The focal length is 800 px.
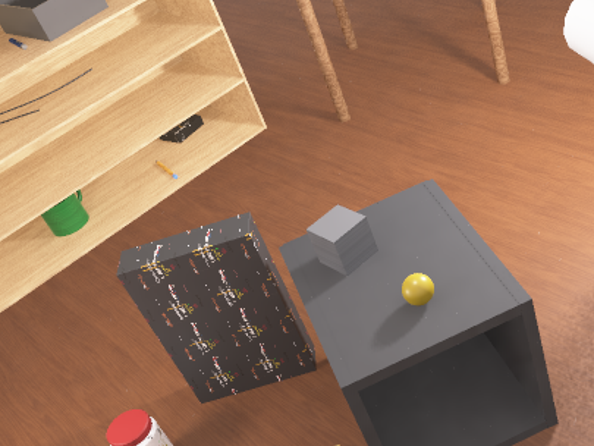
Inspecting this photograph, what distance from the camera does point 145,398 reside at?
4.557 ft

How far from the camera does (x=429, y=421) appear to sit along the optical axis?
1.112 m

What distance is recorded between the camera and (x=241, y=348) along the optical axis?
1.262m

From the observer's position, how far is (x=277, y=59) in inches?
91.92

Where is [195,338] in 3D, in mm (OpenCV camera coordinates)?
(-153, 177, 1246)

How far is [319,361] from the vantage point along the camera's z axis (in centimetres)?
131.2

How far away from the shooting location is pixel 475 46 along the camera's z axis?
200.5 centimetres

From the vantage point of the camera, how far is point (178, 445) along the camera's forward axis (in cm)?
127.4

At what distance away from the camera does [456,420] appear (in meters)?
1.096

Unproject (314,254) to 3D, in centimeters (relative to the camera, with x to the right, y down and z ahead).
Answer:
(2.5, 4.5, 113.8)

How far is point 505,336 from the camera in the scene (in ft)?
3.517
